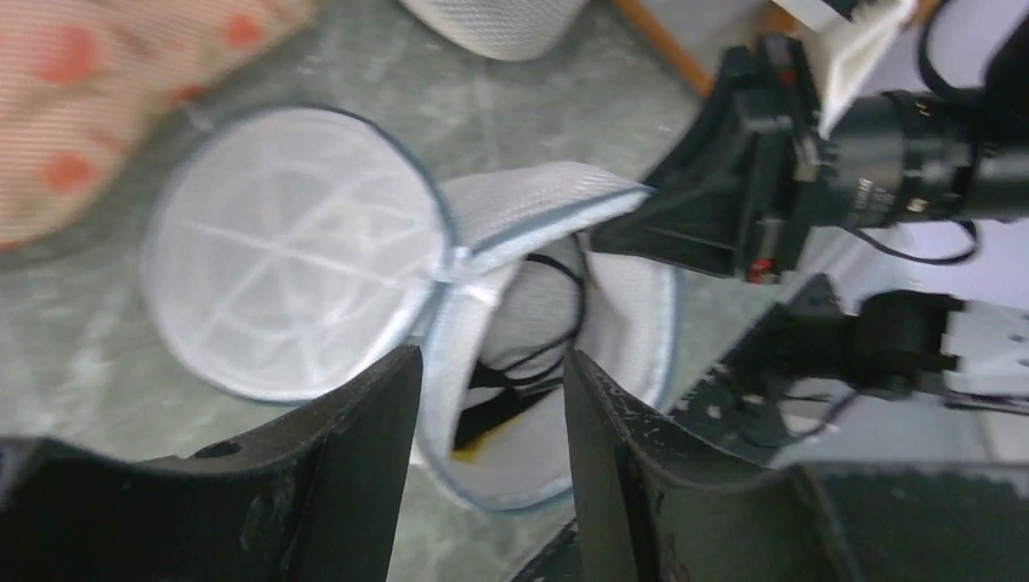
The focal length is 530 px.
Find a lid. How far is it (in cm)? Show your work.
Position in the image: (301, 233)
Edges: (166, 342), (415, 162)
Apparent size = sqrt((415 - 166)^2 + (342 - 162)^2) = 307 px
Actual size: about 16.7 cm
Depth = focal length * actual size / apparent size = 530 * 16.7 / 307 = 28.8 cm
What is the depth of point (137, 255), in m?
0.277
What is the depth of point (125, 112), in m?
0.252
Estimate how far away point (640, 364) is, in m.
0.305
